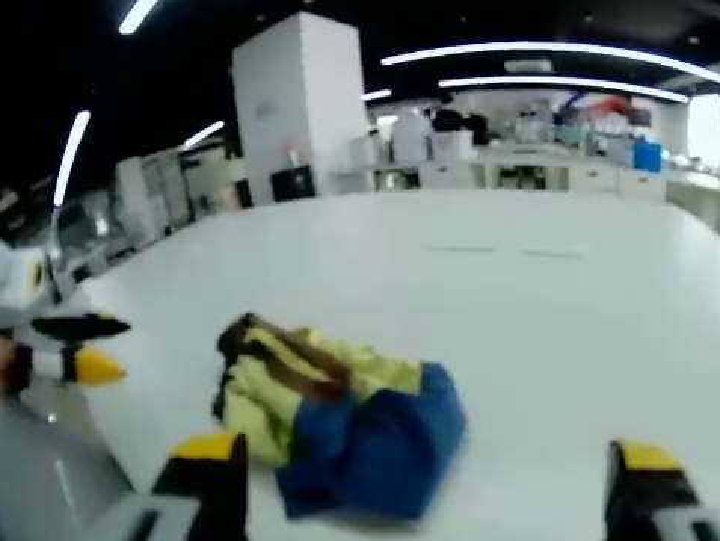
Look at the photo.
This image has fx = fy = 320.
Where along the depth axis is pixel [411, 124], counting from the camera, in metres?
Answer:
Roughly 2.408 metres from the viewpoint.
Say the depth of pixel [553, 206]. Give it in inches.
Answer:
29.8 inches from the camera.
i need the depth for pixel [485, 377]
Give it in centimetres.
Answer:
Roughly 25.5 centimetres from the viewpoint.
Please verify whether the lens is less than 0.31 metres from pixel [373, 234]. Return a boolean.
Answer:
False
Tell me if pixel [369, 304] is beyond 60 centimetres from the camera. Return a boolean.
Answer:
False
